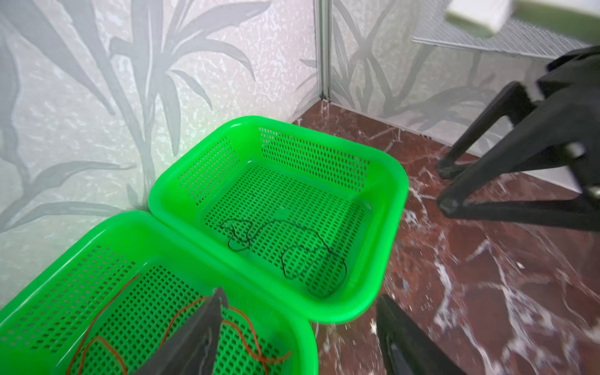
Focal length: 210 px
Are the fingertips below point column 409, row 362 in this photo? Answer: No.
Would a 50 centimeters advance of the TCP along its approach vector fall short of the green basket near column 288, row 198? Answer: No.
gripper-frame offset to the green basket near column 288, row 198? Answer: Left by 1.7 centimeters, down by 12.5 centimeters and forward by 31.2 centimeters.
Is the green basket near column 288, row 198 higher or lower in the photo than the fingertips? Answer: Higher.
